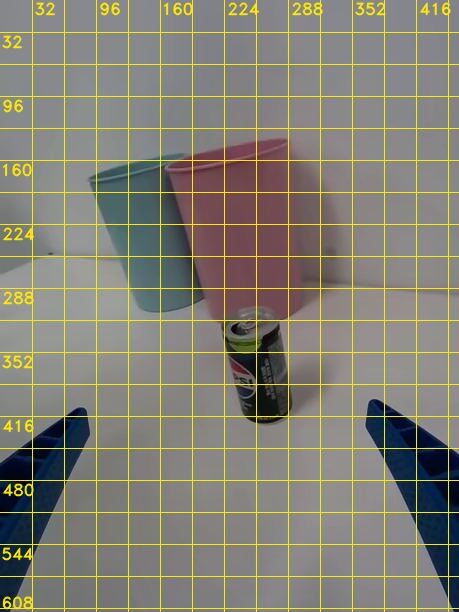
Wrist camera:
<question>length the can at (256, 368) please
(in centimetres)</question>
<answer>~11.2 cm</answer>
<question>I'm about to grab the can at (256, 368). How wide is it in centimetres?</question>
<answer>~4.9 cm</answer>
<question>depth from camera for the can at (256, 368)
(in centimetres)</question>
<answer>~32.9 cm</answer>
